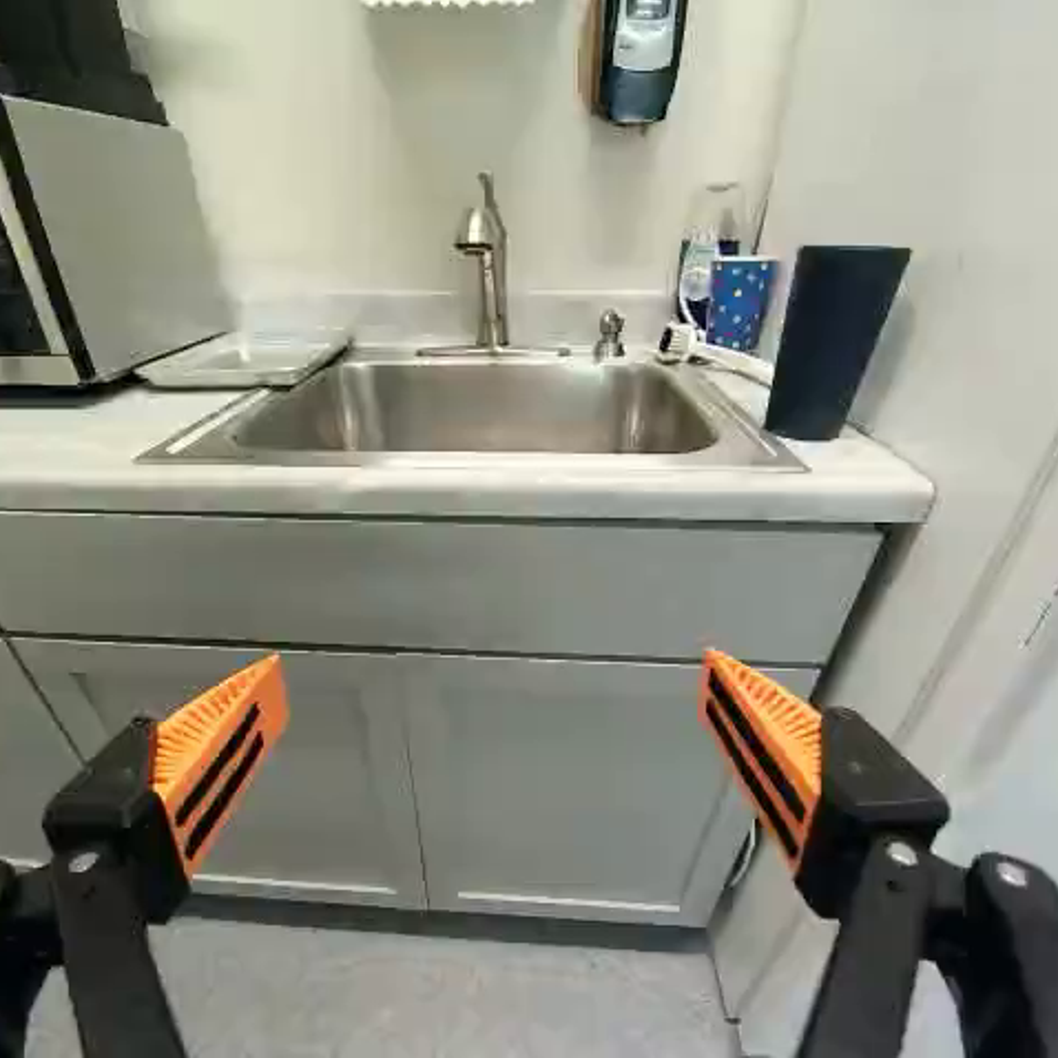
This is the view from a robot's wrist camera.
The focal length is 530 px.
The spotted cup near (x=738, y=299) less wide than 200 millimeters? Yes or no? yes
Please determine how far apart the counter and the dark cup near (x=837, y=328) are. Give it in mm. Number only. 782
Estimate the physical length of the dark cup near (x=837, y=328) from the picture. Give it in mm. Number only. 167
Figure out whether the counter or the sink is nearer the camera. counter
